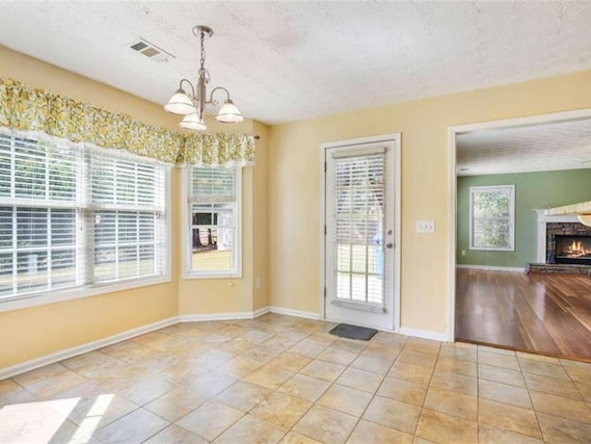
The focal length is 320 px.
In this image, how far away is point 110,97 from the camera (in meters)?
3.08

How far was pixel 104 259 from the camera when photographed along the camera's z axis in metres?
3.10

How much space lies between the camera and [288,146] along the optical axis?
4163 mm

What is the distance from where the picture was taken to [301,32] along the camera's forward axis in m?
2.19

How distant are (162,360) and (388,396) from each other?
1883 mm

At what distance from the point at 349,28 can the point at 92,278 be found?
3.02 metres

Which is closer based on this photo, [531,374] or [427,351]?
[531,374]

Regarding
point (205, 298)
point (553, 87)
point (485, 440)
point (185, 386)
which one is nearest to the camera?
point (485, 440)

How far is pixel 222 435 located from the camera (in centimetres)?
181

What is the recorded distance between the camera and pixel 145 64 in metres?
2.64

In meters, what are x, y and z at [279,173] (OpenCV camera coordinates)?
(-0.21, -0.64, 4.23)

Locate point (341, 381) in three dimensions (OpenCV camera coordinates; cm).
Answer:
(35, 120, 243)

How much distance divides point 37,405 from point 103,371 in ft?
1.63

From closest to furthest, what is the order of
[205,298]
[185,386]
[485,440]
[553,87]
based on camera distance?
[485,440] < [185,386] < [553,87] < [205,298]

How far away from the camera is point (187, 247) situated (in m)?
3.83

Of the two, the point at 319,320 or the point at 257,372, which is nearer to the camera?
the point at 257,372

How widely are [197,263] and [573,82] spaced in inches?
162

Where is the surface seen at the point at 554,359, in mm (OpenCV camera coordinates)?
(2258, 1198, 2824)

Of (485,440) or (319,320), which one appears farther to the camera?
(319,320)

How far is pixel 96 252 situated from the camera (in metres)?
3.04

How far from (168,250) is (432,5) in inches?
130

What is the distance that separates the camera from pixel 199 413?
2018 mm

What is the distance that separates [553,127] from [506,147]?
3.48 feet
